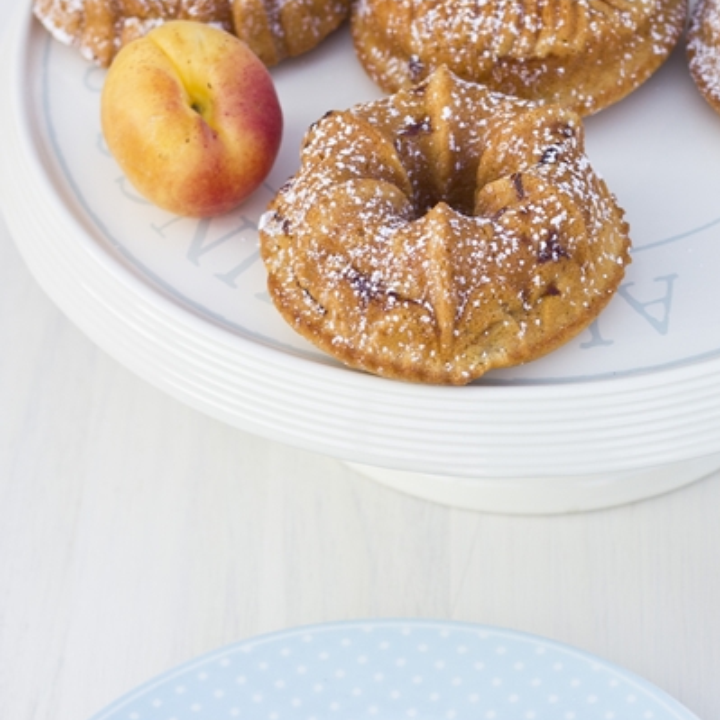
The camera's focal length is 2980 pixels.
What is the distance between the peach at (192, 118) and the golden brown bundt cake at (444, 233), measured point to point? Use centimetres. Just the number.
9.0
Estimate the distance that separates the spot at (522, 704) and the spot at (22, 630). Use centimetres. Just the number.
15.7
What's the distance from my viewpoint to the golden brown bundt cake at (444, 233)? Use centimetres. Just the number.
78.2
